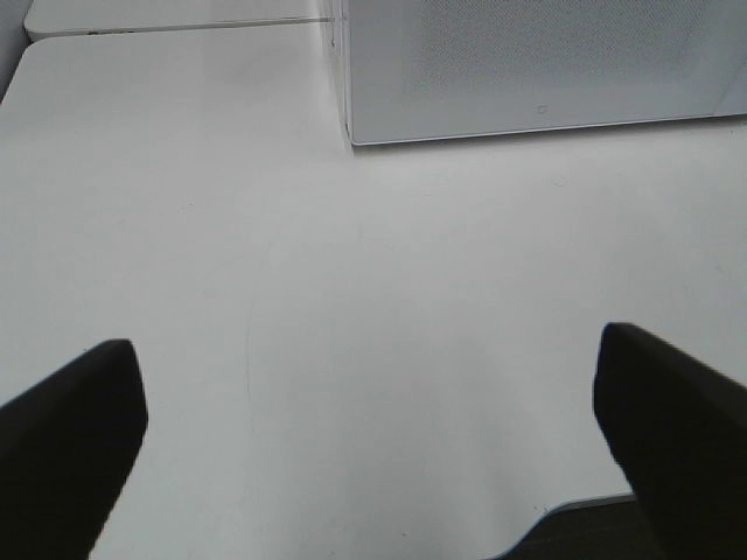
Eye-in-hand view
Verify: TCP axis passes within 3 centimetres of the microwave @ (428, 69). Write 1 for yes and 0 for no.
0
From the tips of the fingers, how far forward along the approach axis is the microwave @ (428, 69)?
The microwave @ (428, 69) is 0.398 metres ahead.
